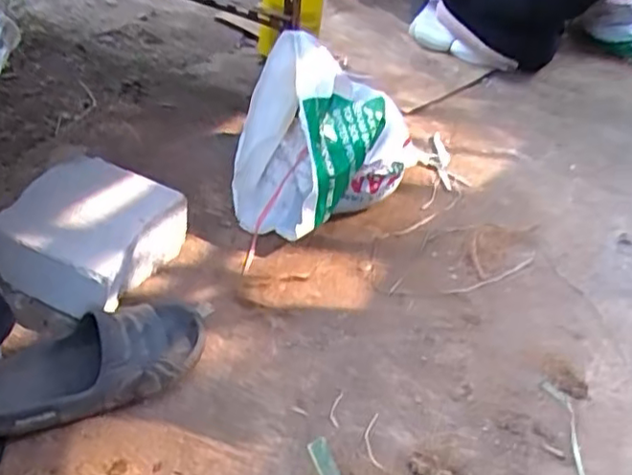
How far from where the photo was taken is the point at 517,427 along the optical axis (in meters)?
0.790

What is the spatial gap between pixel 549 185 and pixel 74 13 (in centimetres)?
115.8

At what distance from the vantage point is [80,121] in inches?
45.81

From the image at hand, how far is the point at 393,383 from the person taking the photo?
32.33 inches

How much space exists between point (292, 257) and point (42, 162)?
446 millimetres

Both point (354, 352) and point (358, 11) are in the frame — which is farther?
point (358, 11)

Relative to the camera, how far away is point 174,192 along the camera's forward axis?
90.0 centimetres

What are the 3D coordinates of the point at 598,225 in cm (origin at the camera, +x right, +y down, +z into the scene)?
(48.6, -2.1, 110.9)

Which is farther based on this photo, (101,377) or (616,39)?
(616,39)

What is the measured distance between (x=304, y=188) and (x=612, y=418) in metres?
0.521

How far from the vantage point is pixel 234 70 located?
1.360 m

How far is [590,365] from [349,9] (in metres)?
1.346

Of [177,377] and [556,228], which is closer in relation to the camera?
[177,377]

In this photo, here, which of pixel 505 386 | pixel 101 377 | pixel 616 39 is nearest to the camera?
pixel 101 377

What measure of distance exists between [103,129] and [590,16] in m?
1.220

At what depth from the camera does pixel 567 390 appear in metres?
0.846

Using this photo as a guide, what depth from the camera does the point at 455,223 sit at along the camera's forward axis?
109.3 centimetres

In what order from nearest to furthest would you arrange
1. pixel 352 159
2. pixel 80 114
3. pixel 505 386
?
pixel 505 386 < pixel 352 159 < pixel 80 114

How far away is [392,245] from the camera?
102.8cm

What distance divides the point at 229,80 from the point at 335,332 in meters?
0.662

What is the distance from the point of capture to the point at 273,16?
1235 mm

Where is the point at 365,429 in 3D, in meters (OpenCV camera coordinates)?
(0.058, 0.227, 0.764)

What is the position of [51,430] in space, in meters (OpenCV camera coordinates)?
(-0.292, 0.212, 0.711)
